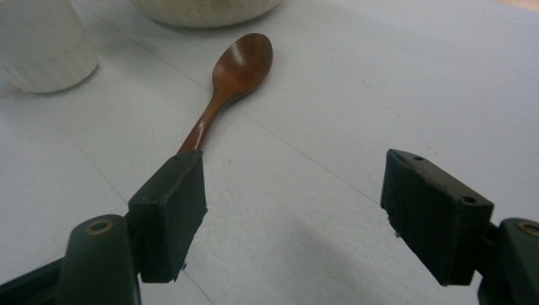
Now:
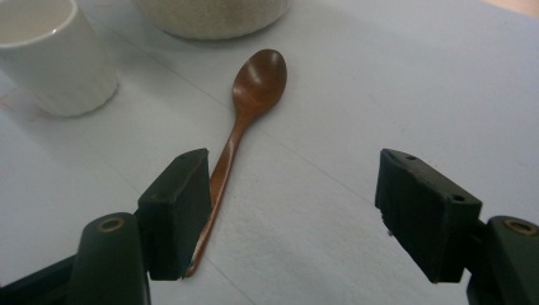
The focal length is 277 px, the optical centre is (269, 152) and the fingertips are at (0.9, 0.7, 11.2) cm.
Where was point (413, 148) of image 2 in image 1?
[411, 133]
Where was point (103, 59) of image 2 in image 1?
[80, 35]
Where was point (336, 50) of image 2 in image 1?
[328, 39]
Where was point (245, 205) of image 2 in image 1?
[213, 187]
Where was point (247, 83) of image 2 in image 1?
[229, 65]
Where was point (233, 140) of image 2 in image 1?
[205, 118]
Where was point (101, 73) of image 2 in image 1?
[76, 48]
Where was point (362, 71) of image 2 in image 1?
[356, 59]
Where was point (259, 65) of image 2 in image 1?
[244, 48]
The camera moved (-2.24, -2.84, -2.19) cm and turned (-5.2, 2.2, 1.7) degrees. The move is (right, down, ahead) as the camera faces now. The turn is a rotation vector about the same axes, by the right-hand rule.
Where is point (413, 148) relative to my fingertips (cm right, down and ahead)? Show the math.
In image 1: (411, 133)
Lens distortion: small
With the camera's turn undone = (411, 133) rotated by (5.2, -2.2, -1.7) degrees = (398, 104)
Disparity in y = 104 - 148 = -44 px
Pixels from centre = 104 - 152 = -48 px
Depth = (focal length * move down - pixels from centre * move ahead) / disparity = (277 * (-2.84) - (-48) * (-2.19)) / (-44) = (-786.68 - 105.12) / (-44) = -891.8 / (-44) = 20.3 cm
Right of the camera = (x - centre x) * depth / focal length = (413 - 269) * 20.3 / 277 = 10.6 cm
Down from the camera = (y - centre y) * depth / focal length = (148 - 152) * 20.3 / 277 = -0.3 cm
Offset = (right, down, depth) - fingertips = (10.6, -0.3, 20.3) - (0.9, 0.7, 11.2) = (9.7, -1.0, 9.1) cm
Between the fingers? no
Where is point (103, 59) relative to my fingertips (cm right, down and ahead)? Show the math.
In image 1: (80, 35)
Lens distortion: small
With the camera's turn undone = (80, 35) rotated by (5.2, -2.2, -1.7) degrees = (51, 7)
Disparity in x = 51 - 103 = -52 px
Pixels from centre = 51 - 269 = -218 px
Depth = (focal length * move right - pixels from centre * move ahead) / disparity = (277 * (-2.24) - (-218) * (-2.19)) / (-52) = (-620.48 - 477.42) / (-52) = -1097.9 / (-52) = 21.1 cm
Right of the camera = (x - centre x) * depth / focal length = (103 - 269) * 21.1 / 277 = -12.6 cm
Down from the camera = (y - centre y) * depth / focal length = (59 - 152) * 21.1 / 277 = -7.1 cm
Offset = (right, down, depth) - fingertips = (-12.6, -7.1, 21.1) - (0.9, 0.7, 11.2) = (-13.5, -7.8, 9.9) cm
Between the fingers? no
